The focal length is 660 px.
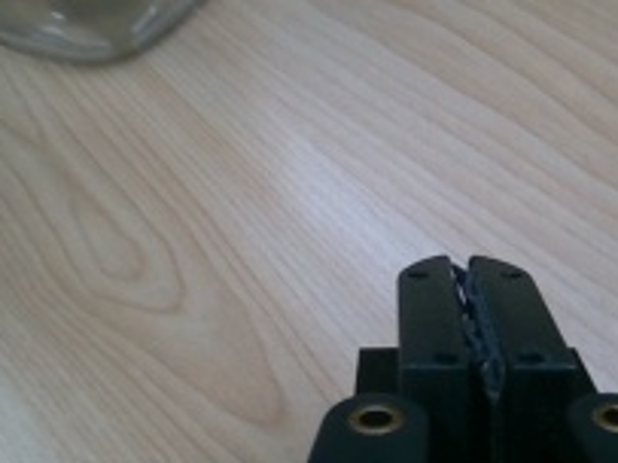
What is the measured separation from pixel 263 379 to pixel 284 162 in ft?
0.20

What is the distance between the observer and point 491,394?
0.243 feet

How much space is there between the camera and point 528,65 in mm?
192

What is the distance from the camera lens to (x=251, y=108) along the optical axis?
19.1 centimetres

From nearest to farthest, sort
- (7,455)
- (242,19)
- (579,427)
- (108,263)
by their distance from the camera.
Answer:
(579,427) < (7,455) < (108,263) < (242,19)

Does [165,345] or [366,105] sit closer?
[165,345]

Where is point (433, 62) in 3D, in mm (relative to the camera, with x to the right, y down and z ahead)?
(38, -50, 196)

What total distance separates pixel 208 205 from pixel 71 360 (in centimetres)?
4.8

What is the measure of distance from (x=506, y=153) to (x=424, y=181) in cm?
2.4

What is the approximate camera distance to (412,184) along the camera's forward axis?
169mm

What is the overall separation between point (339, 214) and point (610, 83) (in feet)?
0.30

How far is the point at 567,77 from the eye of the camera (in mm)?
188

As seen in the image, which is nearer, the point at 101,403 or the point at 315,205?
the point at 101,403

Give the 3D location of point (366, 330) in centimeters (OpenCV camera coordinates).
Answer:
(1.3, 2.2, 14.6)

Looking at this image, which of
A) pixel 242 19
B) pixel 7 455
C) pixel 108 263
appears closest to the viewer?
pixel 7 455

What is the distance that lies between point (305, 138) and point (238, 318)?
0.06 meters

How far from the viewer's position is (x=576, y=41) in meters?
0.20

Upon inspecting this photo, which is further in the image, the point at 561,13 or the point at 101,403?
the point at 561,13

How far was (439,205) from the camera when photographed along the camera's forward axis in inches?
6.48

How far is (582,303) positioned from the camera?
0.14 meters

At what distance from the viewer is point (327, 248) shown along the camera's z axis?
0.526 feet

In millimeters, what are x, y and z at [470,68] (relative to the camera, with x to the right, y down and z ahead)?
(48, -48, 193)

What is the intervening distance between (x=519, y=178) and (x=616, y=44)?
0.07 meters
